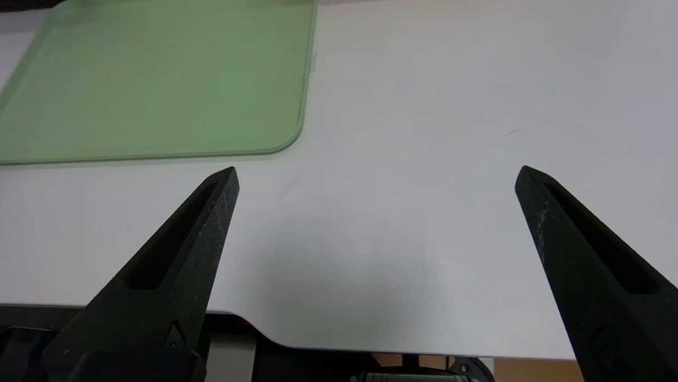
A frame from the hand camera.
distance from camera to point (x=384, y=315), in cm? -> About 27 cm
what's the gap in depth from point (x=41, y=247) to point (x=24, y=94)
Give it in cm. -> About 10 cm
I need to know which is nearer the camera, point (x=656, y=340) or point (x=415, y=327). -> Point (x=656, y=340)
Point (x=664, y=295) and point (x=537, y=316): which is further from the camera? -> Point (x=537, y=316)
